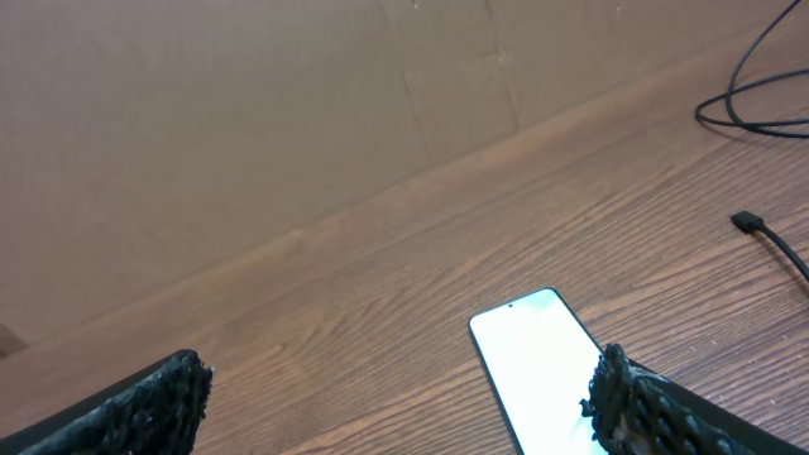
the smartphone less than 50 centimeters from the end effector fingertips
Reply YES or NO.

YES

